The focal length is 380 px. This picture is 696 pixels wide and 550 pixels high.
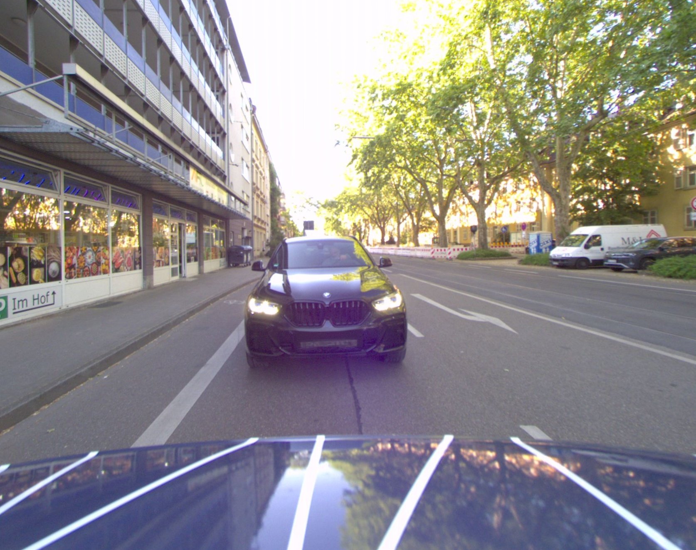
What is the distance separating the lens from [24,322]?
21.4 feet

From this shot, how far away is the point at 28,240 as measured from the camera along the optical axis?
1472 centimetres

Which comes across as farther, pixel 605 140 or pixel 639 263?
pixel 605 140

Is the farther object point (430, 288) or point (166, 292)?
point (430, 288)

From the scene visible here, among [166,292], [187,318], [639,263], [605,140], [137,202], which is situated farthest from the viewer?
[605,140]

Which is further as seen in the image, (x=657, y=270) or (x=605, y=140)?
(x=605, y=140)

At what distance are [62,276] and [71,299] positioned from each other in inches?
24.4

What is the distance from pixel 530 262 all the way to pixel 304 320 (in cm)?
2463

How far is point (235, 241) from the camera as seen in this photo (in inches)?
1046

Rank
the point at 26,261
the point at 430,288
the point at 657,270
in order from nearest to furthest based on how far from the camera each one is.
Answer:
the point at 26,261
the point at 430,288
the point at 657,270

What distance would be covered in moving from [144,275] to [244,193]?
68.7ft

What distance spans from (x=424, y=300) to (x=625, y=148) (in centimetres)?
2767

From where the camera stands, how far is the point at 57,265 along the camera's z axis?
736 cm

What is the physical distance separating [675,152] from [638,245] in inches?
654

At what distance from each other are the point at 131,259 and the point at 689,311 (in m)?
14.0

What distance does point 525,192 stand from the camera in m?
48.3

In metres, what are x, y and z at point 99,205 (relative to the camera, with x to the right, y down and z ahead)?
(-7.34, -2.05, 10.48)

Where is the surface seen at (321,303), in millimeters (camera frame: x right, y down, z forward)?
(-318, 308, 4239)

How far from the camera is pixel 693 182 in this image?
95.4 feet

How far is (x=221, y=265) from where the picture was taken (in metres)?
22.5

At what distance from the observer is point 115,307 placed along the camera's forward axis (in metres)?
9.17

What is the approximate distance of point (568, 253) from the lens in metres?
21.3

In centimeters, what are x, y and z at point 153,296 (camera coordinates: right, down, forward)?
(-592, 62, 1110)
